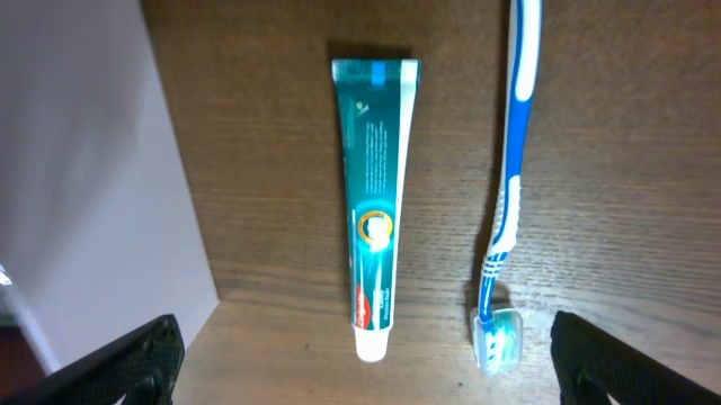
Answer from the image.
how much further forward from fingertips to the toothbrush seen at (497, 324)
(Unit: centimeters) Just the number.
6.8
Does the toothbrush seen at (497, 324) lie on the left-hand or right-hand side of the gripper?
right
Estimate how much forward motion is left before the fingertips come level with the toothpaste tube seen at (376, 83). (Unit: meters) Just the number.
0.082
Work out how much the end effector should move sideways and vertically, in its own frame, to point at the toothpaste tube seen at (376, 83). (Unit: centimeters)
0.7 to the right, 5.3 up
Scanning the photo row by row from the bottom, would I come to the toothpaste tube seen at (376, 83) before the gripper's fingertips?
No
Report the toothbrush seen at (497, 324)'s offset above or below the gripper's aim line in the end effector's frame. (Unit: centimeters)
6.0 down
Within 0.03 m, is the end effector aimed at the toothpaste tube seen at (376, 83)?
No
